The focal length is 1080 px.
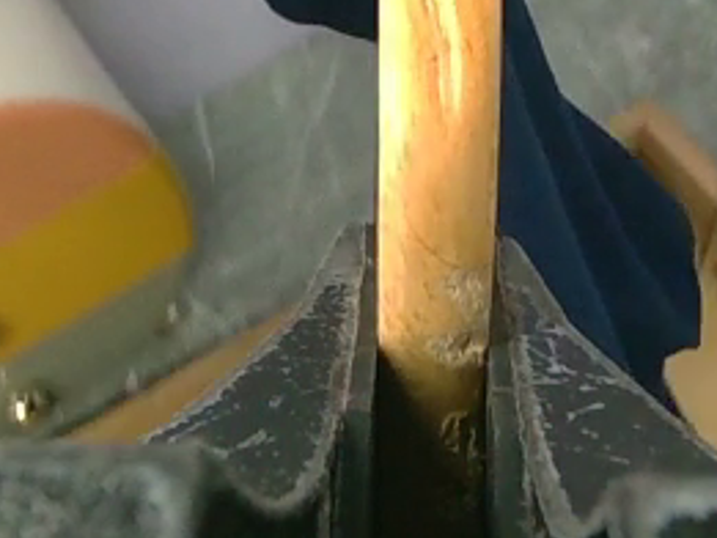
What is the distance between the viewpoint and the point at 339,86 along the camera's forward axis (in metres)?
0.720

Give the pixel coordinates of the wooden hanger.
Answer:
(435, 6)

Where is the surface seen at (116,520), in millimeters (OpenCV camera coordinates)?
(-8, 9, 40)

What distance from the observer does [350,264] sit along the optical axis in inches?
4.89

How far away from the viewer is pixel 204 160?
2.300ft

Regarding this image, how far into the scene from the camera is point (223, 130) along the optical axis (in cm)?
71.0

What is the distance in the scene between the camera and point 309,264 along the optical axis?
65.7cm

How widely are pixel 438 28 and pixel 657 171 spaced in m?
0.564

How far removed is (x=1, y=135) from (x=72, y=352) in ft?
0.535

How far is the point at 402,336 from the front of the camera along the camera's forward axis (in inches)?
3.91

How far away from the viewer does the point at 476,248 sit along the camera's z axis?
98 millimetres

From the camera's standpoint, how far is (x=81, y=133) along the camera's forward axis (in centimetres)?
45.7

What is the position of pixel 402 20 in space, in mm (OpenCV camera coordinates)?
(4, -22, 94)

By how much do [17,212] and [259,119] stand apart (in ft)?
0.879

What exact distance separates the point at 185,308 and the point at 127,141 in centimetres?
19.1
